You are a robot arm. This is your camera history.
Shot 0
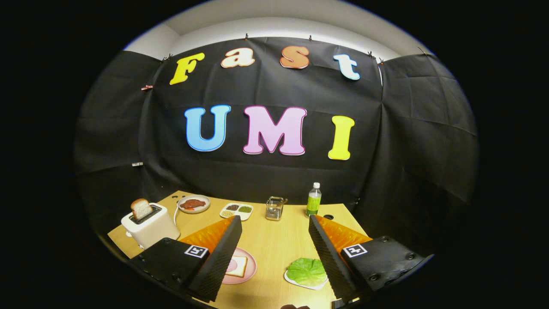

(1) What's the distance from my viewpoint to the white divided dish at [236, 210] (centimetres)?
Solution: The camera is separated from the white divided dish at [236, 210] by 67.0 centimeters.
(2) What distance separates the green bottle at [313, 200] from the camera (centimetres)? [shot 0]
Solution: The distance from the camera to the green bottle at [313, 200] is 61.6 centimeters.
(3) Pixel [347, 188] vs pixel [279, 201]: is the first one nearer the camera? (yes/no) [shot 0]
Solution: No
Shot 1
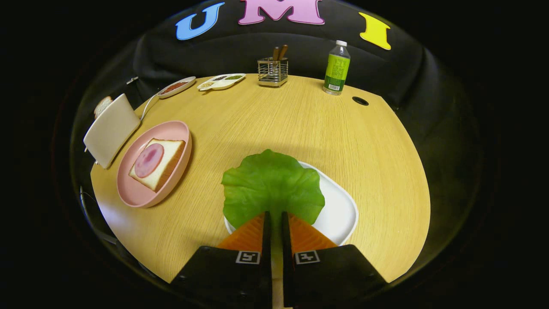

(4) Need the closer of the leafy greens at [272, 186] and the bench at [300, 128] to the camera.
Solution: Weighing the leafy greens at [272, 186] against the bench at [300, 128] for camera distance, the nearer is the leafy greens.
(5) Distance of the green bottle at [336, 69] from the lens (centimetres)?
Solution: The range from the camera to the green bottle at [336, 69] is 27.8 centimeters.
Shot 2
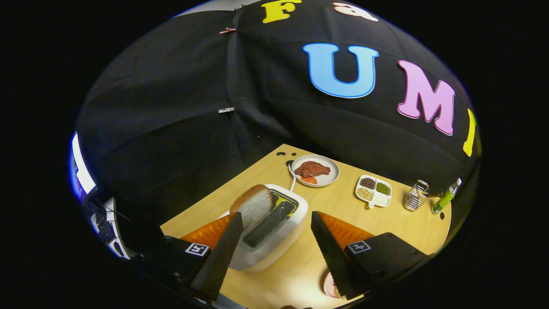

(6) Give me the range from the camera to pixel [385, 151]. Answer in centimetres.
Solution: From where the picture was taken, pixel [385, 151] is about 49.4 centimeters away.
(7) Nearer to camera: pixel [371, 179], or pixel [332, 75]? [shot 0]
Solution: Measured from the camera, the closer of pixel [371, 179] and pixel [332, 75] is pixel [332, 75].
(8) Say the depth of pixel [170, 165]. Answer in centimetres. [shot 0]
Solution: From the lens, pixel [170, 165] is about 80.1 centimeters away.
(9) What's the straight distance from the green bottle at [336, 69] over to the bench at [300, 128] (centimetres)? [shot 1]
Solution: A string stretched from the green bottle at [336, 69] to the bench at [300, 128] would measure 24.6 centimeters.
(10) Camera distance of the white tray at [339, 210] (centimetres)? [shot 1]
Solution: Seen from the camera, the white tray at [339, 210] lies at a depth of 15.4 centimeters.
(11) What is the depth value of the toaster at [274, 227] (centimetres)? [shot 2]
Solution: The toaster at [274, 227] lies at roughly 19.9 centimeters from the camera.
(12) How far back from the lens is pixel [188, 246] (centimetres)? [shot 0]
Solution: From the lens, pixel [188, 246] is about 6.5 centimeters away.
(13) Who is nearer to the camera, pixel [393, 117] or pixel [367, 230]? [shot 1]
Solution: Of pixel [393, 117] and pixel [367, 230], nearest the camera position is pixel [367, 230].
